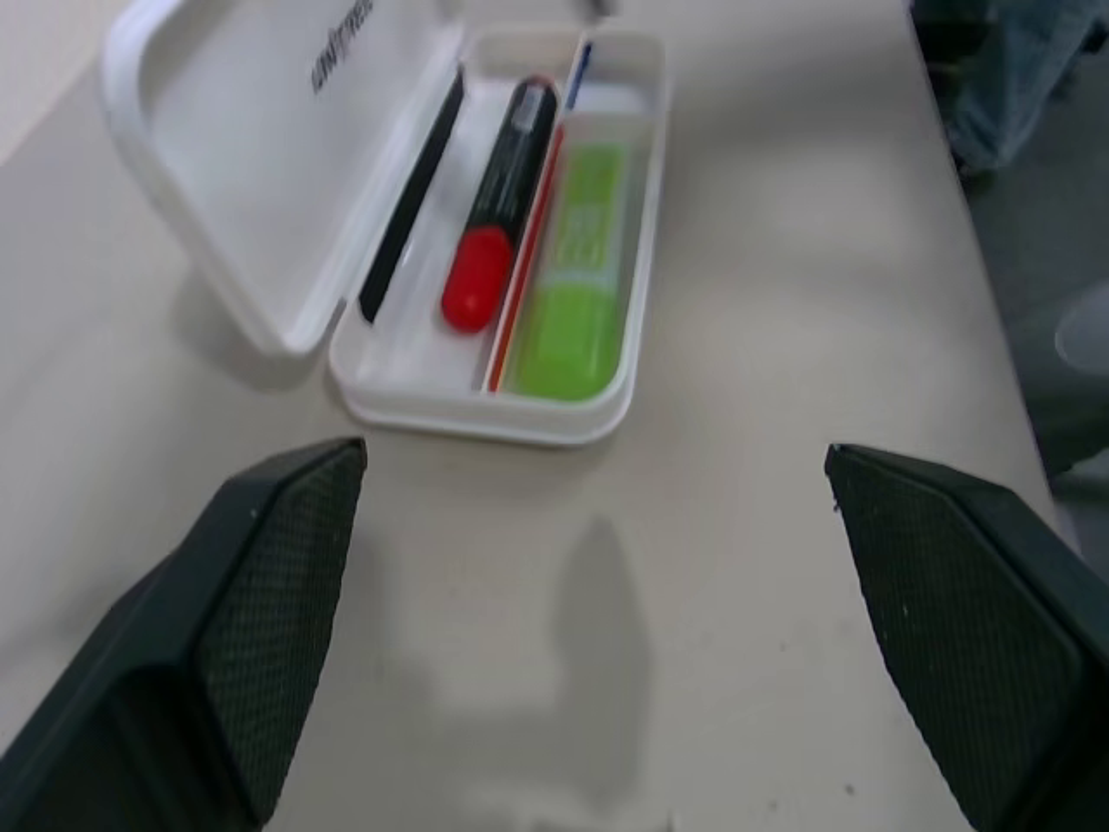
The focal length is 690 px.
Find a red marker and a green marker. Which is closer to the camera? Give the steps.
Red marker: pixel (482, 259), depth: about 22.6 cm
Green marker: pixel (567, 356), depth: about 20.3 cm
Comparison: 20.3 < 22.6
Closer: green marker
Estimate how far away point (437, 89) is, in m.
0.273
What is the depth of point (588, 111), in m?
0.269
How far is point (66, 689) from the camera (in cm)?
5.5
